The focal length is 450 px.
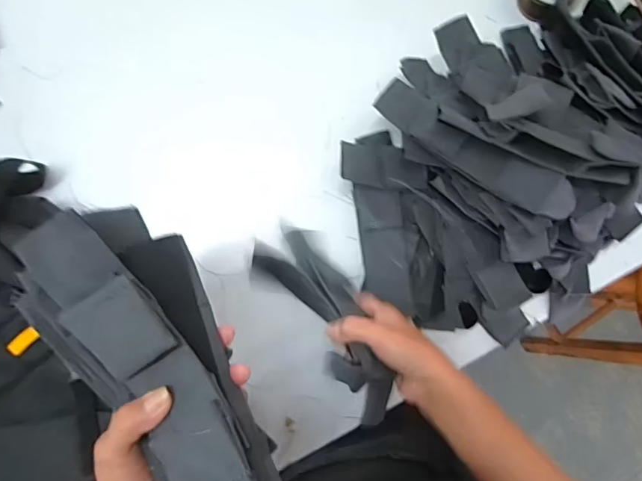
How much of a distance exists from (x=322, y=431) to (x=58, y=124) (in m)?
0.44

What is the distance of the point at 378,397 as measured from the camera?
38.1 cm

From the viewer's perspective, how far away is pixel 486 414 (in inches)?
13.09

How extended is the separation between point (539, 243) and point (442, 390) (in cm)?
19.3

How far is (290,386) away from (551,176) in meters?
0.35

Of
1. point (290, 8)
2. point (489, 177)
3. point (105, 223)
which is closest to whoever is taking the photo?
point (105, 223)

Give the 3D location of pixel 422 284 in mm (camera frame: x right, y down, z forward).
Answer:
(117, 50, 502)

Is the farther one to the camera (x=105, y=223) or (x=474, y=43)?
(x=474, y=43)

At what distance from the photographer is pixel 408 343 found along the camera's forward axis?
0.36 meters

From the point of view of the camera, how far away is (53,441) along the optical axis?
17.43 inches

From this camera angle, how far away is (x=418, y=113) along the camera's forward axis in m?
0.46

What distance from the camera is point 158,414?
0.28 metres

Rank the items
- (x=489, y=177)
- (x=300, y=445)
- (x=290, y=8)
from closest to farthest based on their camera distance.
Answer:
1. (x=489, y=177)
2. (x=300, y=445)
3. (x=290, y=8)

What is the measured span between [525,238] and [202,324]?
12.23 inches

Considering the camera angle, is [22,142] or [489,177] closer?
[489,177]

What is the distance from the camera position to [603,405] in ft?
4.20

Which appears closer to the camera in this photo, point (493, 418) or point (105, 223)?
point (105, 223)

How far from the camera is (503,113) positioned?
1.333 feet

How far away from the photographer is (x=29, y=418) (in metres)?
0.44

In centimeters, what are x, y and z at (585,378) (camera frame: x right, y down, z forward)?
(78.0, 40.5, 126.3)

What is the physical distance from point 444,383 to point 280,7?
23.06 inches

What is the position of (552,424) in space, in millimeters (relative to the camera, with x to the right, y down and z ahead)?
(697, 551, 1292)

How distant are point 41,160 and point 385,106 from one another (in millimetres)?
365
